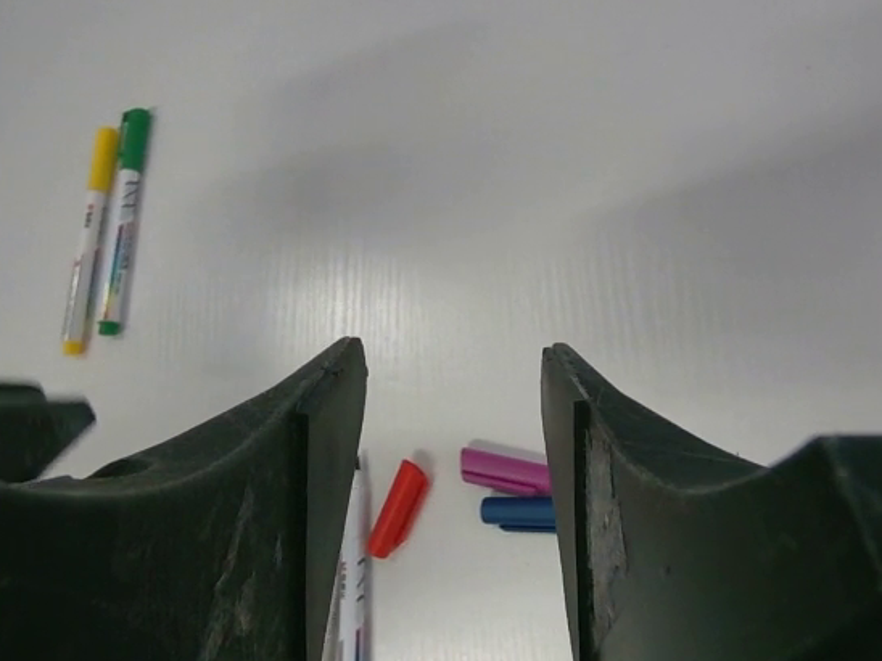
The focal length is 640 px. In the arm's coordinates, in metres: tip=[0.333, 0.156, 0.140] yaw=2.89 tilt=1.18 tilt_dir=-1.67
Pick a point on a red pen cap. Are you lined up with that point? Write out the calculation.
Red pen cap: at (409, 488)
Spot straight below the gripper: (577, 397)
Offset right in the picture ≈ -0.072 m
Offset up in the picture ≈ -0.038 m
Picture right, in the arm's axes = (cos(yaw), sin(yaw)) = (cos(2.89), sin(2.89)) = (-0.969, 0.249)
Picture up, in the arm's axes = (-sin(yaw), cos(yaw)) = (-0.249, -0.969)
Move = offset right × picture right + offset up × picture up = -0.072 × (-0.969, 0.249) + (-0.038) × (-0.249, -0.969) = (0.079, 0.019) m
New position = tip + move = (0.333, 0.156) + (0.079, 0.019) = (0.412, 0.175) m
Length of the move = √(0.079² + 0.019²) = 0.081 m
Lined up (within 0.02 m)? 0.081 ≥ 0.02, so no
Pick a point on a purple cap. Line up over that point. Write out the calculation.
Purple cap: at (499, 472)
Spot straight below the gripper: (577, 397)
Offset right in the picture ≈ -0.031 m
Offset up in the picture ≈ -0.031 m
Picture right, in the arm's axes = (cos(yaw), sin(yaw)) = (cos(2.89), sin(2.89)) = (-0.969, 0.249)
Picture up, in the arm's axes = (-sin(yaw), cos(yaw)) = (-0.249, -0.969)
Move = offset right × picture right + offset up × picture up = -0.031 × (-0.969, 0.249) + (-0.031) × (-0.249, -0.969) = (0.038, 0.022) m
New position = tip + move = (0.333, 0.156) + (0.038, 0.022) = (0.371, 0.178) m
Length of the move = √(0.038² + 0.022²) = 0.044 m
Lined up to begin with (within 0.02 m)? 0.044 ≥ 0.02, so no
